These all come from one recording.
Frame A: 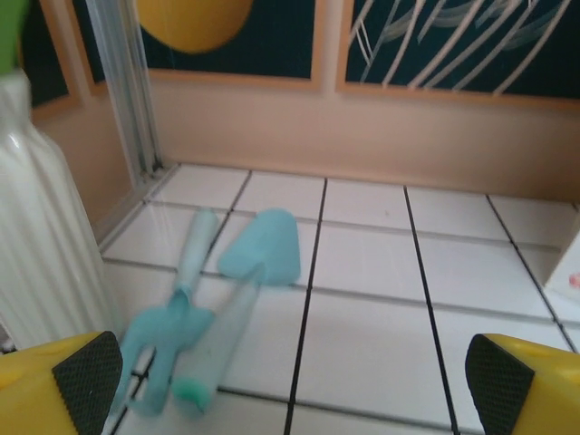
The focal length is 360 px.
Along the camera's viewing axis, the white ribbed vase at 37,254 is 0.172 meters out.
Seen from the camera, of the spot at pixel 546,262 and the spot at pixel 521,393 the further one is the spot at pixel 546,262.
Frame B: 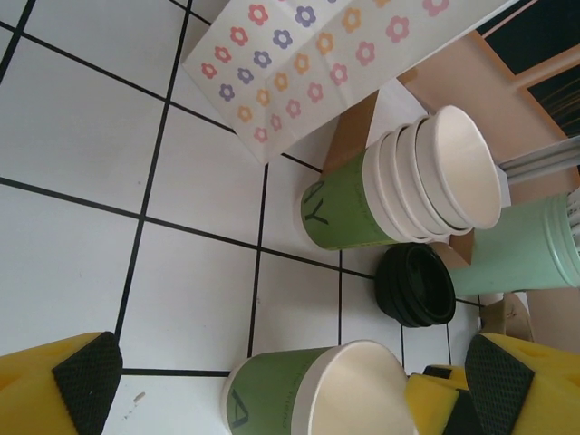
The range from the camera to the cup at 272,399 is 0.209 meters.
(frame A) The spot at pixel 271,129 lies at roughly 0.484 meters from the camera.
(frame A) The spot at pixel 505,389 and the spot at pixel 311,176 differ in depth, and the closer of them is the spot at pixel 505,389.
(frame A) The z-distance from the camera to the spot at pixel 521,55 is 0.390 meters.
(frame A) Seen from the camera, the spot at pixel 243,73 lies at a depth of 0.451 meters.
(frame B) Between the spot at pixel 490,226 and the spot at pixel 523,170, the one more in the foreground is the spot at pixel 490,226.
